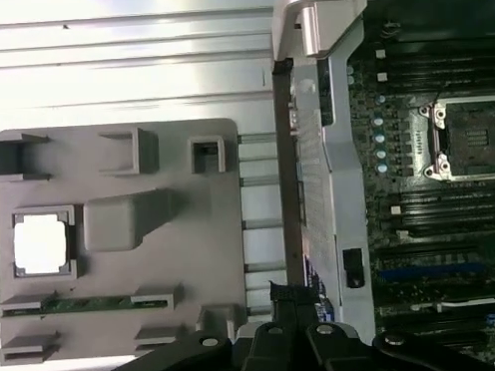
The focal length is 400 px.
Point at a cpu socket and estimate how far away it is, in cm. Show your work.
Pixel: (482, 141)
Edge pixels: (476, 97), (483, 178)
Span in the image = sqrt((483 - 476)^2 + (178 - 97)^2) = 81 px
True span ≈ 7.4 cm
Depth = focal length * true span / span in the image = 400 * 7.4 / 81 = 36.5 cm
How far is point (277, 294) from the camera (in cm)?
16.1
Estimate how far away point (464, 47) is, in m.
0.359
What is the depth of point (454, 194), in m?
0.355
